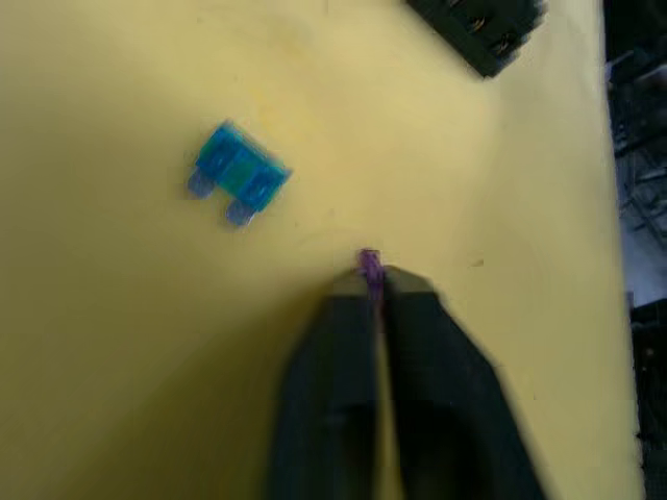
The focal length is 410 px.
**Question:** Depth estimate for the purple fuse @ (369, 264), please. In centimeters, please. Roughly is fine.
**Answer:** 10 cm, roughly.

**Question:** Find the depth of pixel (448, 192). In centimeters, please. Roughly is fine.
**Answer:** Close to 14 cm.

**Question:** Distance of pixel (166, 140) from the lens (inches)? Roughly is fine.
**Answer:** 4 in.

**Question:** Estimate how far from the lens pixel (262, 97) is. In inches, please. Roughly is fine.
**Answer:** Close to 4 in.

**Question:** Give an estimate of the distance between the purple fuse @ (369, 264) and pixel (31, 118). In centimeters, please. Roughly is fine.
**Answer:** Roughly 8 cm.

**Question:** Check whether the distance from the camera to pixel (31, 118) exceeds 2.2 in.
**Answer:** Yep

